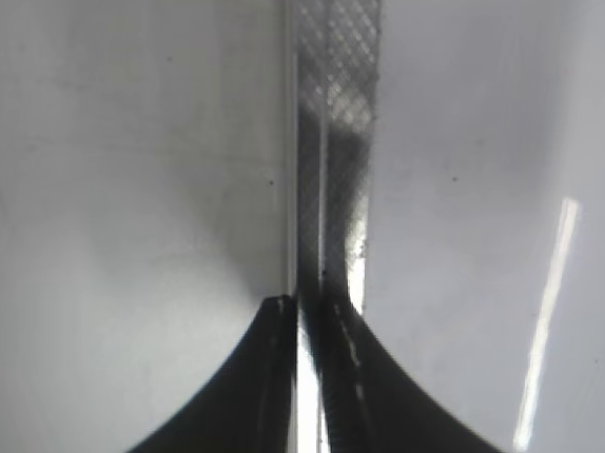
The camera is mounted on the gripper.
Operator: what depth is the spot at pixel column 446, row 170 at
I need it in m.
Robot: About 0.111 metres.
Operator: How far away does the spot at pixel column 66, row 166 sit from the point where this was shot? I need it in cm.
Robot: Roughly 10.5 centimetres from the viewpoint.
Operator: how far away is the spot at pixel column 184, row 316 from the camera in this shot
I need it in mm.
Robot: Depth: 123 millimetres.
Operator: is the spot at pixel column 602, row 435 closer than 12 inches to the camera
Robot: Yep.
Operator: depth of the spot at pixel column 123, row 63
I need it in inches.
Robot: Looks like 3.9 inches.
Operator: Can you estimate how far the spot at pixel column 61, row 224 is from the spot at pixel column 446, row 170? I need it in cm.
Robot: They're about 8.3 centimetres apart.
